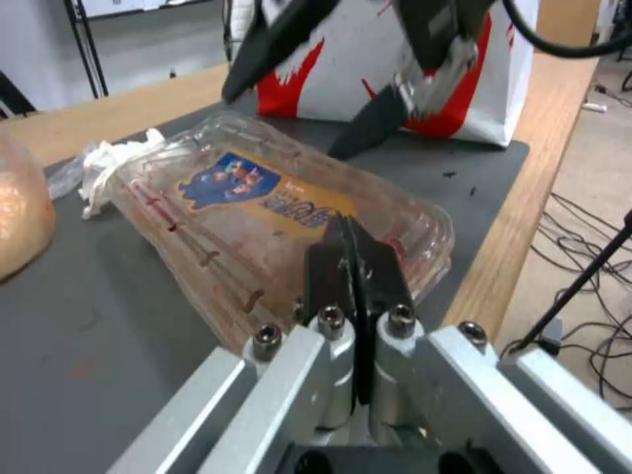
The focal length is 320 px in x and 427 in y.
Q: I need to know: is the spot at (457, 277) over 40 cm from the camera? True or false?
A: false
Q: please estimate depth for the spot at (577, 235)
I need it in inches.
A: 54.2 in
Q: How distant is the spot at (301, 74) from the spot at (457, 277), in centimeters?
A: 24.0 cm
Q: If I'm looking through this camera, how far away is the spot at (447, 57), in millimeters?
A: 168 mm
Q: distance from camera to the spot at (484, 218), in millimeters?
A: 207 mm
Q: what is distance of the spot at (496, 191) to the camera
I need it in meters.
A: 0.229 m
